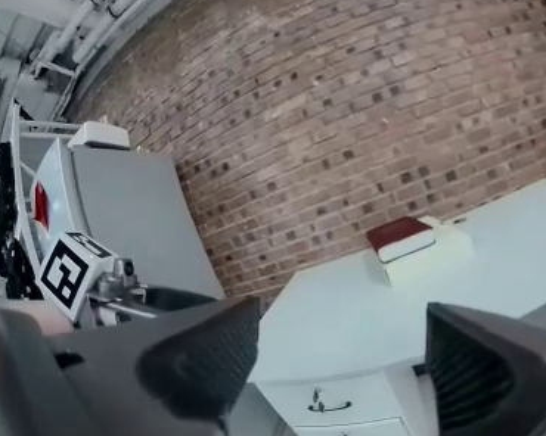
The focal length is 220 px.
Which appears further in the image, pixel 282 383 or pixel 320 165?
pixel 320 165

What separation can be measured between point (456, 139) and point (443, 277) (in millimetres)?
584

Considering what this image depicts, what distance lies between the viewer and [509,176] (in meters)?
0.550

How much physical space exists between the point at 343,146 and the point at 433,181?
0.391 m

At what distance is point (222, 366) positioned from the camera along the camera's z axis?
0.078 metres

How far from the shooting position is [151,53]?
1167 millimetres

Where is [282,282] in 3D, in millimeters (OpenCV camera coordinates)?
(38, 304, 1062)

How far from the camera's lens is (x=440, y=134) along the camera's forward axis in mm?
649

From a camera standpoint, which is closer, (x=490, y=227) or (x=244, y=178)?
(x=490, y=227)

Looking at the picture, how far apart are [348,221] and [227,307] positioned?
0.847 meters

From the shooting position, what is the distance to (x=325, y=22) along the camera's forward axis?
0.737 metres

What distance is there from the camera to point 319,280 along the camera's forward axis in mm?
798

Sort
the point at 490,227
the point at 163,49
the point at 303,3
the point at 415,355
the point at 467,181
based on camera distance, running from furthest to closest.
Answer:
the point at 163,49
the point at 303,3
the point at 467,181
the point at 490,227
the point at 415,355

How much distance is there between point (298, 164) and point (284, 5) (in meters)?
0.780

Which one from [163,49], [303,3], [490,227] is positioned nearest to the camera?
[490,227]

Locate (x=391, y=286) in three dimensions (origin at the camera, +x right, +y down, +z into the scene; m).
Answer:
(0.298, 0.188, 0.515)

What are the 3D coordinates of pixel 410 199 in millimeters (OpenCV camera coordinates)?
(531, -65, 750)

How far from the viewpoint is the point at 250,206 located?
3.437 feet

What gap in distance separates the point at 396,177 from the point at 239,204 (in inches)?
27.70

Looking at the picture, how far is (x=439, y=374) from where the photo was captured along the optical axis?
0.058 meters

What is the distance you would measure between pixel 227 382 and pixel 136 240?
2.947 ft

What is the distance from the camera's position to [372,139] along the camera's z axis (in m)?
0.766
